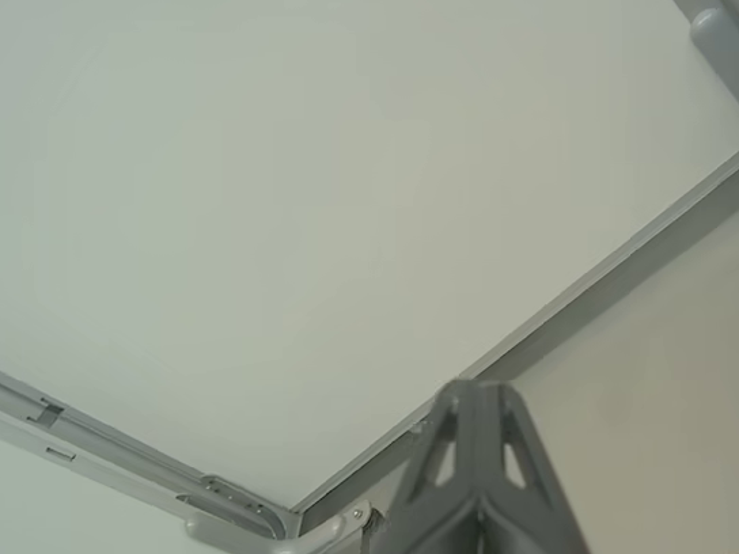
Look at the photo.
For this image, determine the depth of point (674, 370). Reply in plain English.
From the viewpoint of this photo, point (674, 370) is 72.2 cm away.
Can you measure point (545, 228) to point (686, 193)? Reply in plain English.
Point (545, 228) and point (686, 193) sit about 17.4 cm from each other.
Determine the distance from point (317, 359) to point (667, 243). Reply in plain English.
Straight-line distance, point (317, 359) to point (667, 243): 51.0 cm.
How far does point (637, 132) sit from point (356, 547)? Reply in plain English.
Point (356, 547) and point (637, 132) sit about 70.8 cm from each other.
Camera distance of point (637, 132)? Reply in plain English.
The distance from the camera to point (637, 132) comes out to 74.6 cm.
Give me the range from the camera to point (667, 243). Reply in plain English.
Point (667, 243) lies at roughly 85.4 cm from the camera.
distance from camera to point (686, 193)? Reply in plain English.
The distance from the camera to point (686, 193) is 78.1 cm.
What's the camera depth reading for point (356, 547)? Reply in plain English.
Along the camera's viewing axis, point (356, 547) is 99.4 cm out.
